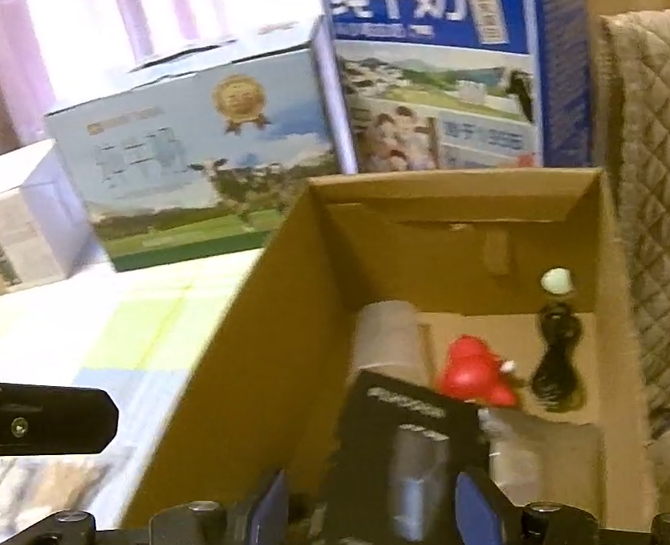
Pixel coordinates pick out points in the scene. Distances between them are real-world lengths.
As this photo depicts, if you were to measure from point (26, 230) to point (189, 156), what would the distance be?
0.754ft

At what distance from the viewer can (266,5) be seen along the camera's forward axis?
1.390 m

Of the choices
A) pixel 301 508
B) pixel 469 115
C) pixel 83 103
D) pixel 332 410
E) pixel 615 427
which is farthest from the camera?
pixel 83 103

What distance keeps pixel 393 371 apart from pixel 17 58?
1671mm

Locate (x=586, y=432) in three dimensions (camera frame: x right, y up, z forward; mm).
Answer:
(153, -95, 335)

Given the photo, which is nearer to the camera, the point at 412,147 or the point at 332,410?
the point at 332,410

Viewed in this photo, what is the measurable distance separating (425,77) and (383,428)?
1.021ft

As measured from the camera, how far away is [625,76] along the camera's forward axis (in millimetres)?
480

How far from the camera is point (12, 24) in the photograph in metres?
1.475

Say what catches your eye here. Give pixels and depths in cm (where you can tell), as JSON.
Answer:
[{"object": "red toy", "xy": [474, 376], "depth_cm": 36.9}, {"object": "black product box", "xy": [398, 473], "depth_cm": 29.4}, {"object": "cardboard box", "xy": [213, 360], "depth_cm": 31.4}, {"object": "black cable", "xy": [558, 360]}]

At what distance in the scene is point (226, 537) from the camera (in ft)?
0.314

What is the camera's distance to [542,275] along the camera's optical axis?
0.431 m

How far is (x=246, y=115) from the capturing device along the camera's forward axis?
530 mm

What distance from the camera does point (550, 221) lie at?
1.303 feet

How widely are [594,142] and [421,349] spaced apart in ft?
0.897

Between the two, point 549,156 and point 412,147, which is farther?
point 412,147

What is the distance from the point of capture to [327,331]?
18.28 inches

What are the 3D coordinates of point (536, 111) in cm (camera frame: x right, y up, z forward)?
(15.3, 12.7, 43.6)
